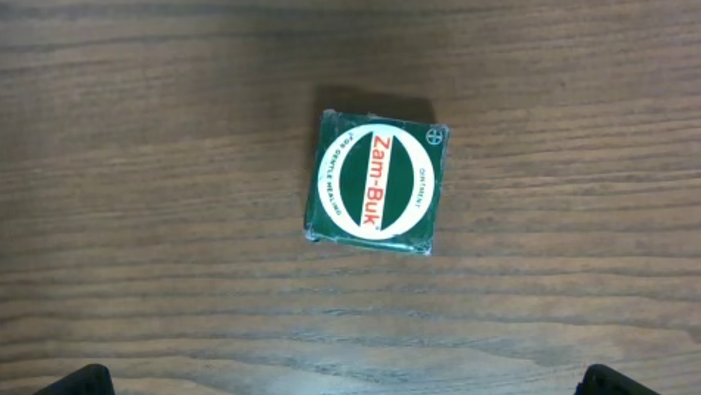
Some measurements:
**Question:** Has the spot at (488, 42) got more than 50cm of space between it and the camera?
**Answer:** No

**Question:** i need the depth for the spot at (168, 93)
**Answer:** 0.265m from the camera.

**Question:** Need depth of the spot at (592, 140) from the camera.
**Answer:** Roughly 0.256m.

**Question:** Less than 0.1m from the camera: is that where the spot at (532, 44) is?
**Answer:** No

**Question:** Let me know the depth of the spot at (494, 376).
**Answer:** The camera is 0.247m from the spot at (494, 376).

